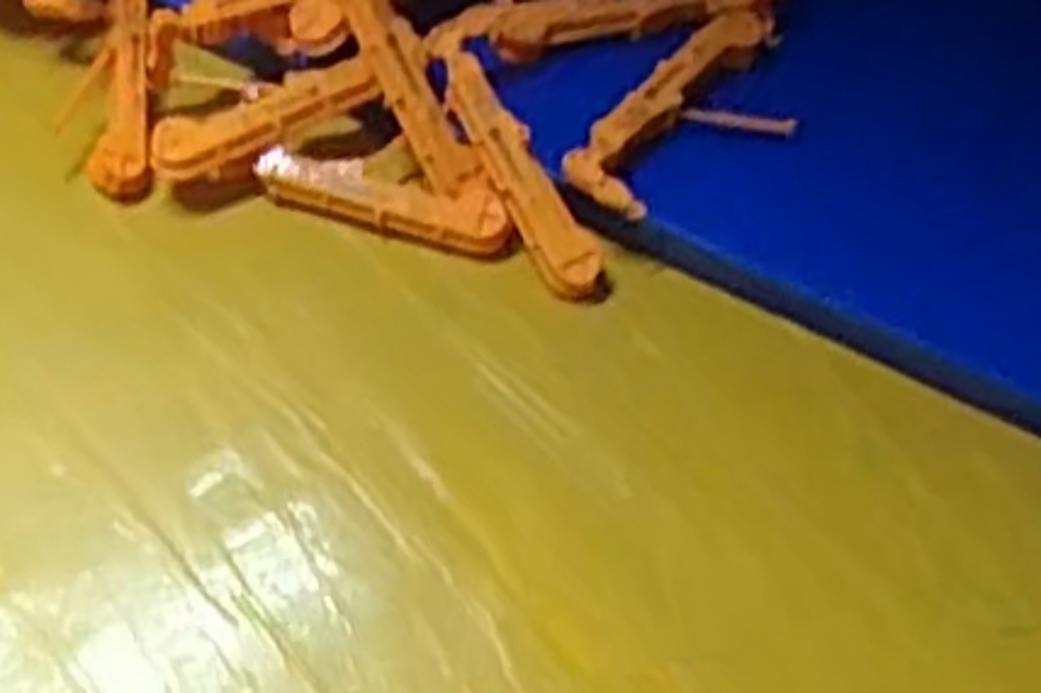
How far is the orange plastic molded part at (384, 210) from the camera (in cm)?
48.0
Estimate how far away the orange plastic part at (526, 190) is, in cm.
47.4
